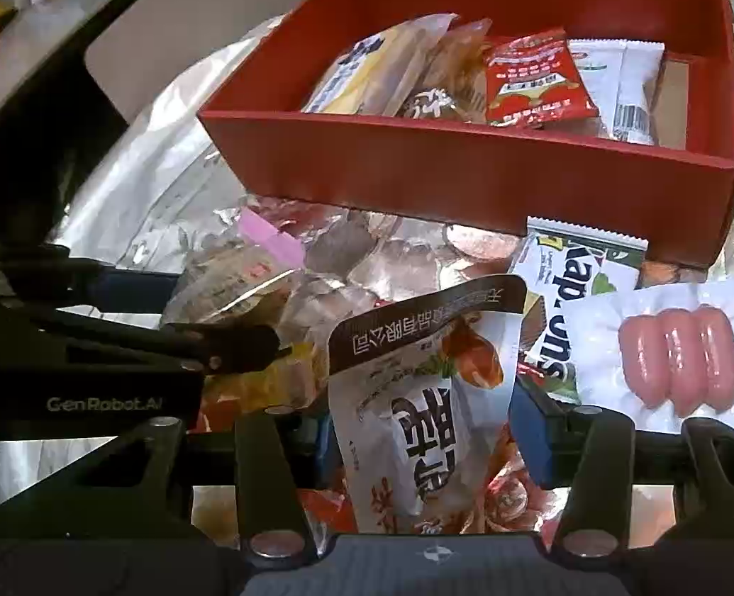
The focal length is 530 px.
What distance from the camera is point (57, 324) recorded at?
132mm

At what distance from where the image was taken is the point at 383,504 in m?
0.119

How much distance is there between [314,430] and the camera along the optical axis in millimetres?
103

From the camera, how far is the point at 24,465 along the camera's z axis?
29.6cm

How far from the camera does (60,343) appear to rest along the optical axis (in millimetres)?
118

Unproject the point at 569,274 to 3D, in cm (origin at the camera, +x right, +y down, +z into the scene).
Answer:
(8.7, -1.0, 21.5)

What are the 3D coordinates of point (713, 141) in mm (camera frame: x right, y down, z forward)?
(169, -76, 211)

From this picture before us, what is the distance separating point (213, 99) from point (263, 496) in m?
0.272

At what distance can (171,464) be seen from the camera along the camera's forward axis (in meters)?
0.077

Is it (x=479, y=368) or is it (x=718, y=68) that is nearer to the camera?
(x=479, y=368)

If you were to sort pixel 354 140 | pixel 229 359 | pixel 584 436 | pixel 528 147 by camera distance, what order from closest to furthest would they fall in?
1. pixel 584 436
2. pixel 229 359
3. pixel 528 147
4. pixel 354 140

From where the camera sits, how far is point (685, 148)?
244mm

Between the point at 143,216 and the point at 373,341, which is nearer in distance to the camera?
the point at 373,341

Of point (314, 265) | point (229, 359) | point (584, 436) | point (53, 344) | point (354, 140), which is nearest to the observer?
point (584, 436)

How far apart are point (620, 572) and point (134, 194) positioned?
16.33 inches

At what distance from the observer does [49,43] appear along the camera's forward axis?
0.371 meters

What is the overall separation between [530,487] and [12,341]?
185mm

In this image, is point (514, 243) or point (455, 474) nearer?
point (455, 474)

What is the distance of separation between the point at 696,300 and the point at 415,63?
20.9 centimetres

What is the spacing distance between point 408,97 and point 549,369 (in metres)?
0.174

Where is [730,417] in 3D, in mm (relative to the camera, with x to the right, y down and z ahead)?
(144, 51, 173)

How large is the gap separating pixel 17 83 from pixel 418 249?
35.3cm

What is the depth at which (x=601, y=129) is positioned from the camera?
239 millimetres
